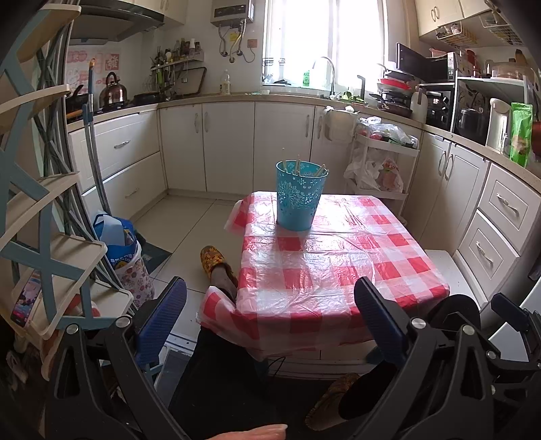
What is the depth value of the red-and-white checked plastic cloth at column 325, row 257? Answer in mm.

472

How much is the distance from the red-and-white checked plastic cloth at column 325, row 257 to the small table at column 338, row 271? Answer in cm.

5.2

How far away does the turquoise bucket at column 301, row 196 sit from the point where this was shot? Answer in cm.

49.9

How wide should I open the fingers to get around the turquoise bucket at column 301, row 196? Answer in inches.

4.4

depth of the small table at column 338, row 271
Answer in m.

0.430

